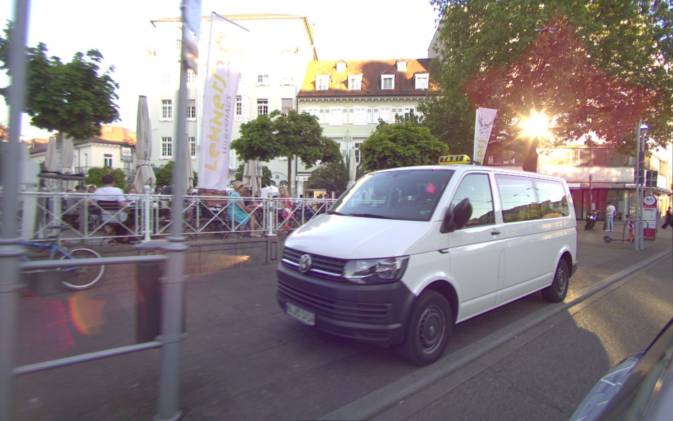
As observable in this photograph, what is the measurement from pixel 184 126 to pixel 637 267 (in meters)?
10.6

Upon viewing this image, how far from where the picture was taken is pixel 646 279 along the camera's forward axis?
7.09 m

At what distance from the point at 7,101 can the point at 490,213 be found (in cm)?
800

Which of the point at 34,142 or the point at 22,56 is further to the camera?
the point at 22,56

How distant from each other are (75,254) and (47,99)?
8.34 feet

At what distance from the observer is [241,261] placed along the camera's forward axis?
7.17 m

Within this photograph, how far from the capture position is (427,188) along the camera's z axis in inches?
193

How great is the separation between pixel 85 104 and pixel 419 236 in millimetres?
5944

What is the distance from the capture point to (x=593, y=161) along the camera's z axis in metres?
31.7

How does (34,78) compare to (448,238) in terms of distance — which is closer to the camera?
(34,78)

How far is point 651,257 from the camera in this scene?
10116mm

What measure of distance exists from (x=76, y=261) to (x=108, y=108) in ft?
9.15

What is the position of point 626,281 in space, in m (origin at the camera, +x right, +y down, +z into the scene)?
(5.87, 1.44, 6.93)

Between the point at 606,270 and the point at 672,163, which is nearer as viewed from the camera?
the point at 606,270

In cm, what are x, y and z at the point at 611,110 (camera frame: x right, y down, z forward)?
(1180, -390, 1469)

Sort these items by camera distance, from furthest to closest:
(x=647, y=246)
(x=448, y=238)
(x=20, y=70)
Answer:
(x=647, y=246) → (x=448, y=238) → (x=20, y=70)

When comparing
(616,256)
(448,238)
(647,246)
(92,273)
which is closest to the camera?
(448,238)

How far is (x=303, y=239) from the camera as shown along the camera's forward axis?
3662 mm

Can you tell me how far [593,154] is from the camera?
35.6m

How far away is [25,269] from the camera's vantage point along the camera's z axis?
501cm

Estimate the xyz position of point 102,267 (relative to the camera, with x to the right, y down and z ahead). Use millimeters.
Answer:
(-3686, 942, 5579)

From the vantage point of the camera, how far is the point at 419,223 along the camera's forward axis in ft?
10.6

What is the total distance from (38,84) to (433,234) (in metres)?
3.02
